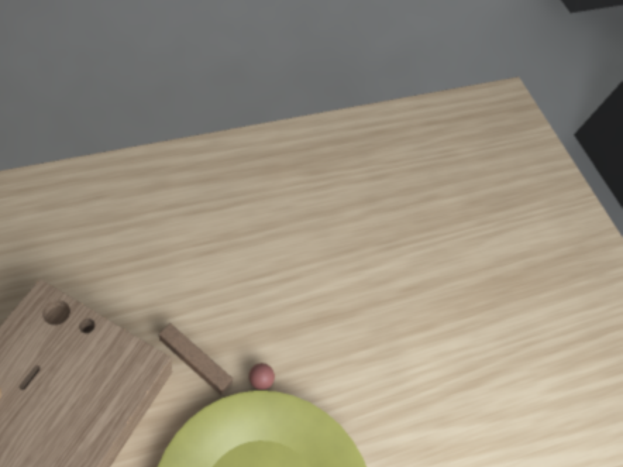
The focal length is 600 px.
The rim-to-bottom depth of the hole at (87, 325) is 19 millimeters.
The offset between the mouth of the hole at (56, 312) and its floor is 15 millimeters.
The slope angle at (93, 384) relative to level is 0°.
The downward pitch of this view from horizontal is 59°.
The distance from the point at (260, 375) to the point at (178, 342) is 86 millimeters.
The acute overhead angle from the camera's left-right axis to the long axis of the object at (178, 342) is 38°.
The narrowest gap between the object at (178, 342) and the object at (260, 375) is 16 millimeters.
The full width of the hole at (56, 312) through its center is 25 millimeters.
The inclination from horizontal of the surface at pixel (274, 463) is 0°.
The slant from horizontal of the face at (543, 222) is 0°.
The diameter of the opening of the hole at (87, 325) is 15 millimeters.
